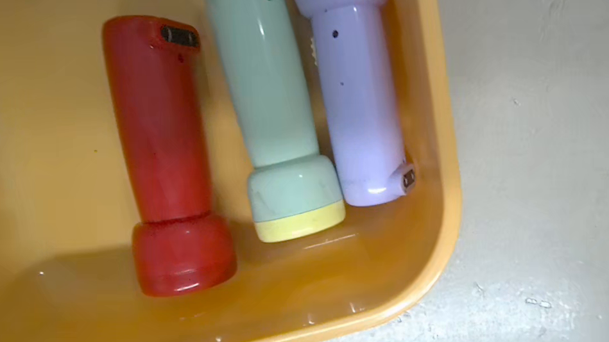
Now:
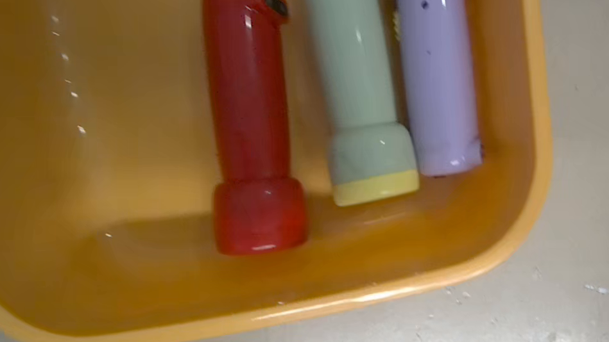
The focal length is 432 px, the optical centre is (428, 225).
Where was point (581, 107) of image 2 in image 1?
[520, 121]
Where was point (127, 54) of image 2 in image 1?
[42, 87]
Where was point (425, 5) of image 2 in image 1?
[336, 34]
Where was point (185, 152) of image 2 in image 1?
[112, 185]
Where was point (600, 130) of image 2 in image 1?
[541, 145]
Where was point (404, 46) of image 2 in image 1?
[320, 75]
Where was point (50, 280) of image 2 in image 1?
out of view
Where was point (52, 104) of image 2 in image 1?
out of view
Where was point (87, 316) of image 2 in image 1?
out of view
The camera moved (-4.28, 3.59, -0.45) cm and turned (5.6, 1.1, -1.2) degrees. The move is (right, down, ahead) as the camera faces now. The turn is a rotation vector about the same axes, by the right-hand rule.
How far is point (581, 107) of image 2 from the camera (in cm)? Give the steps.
Same point in image 1: (520, 121)
Lens distortion: small, but non-square pixels can throw off triangulation
Depth by eye ≈ 25.8 cm
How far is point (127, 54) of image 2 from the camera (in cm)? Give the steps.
Same point in image 1: (42, 87)
Lens distortion: small, but non-square pixels can throw off triangulation
Depth by eye ≈ 22.8 cm
